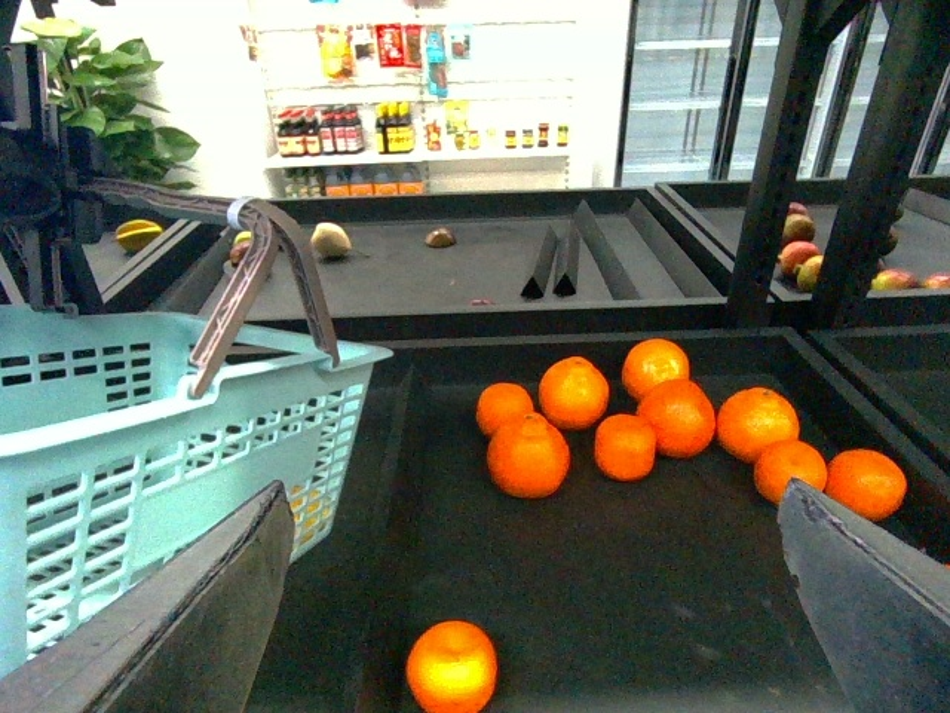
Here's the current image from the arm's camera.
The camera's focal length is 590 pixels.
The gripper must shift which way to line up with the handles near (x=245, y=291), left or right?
Left.
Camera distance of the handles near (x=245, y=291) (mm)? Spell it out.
Three hundred thirty-two millimetres.
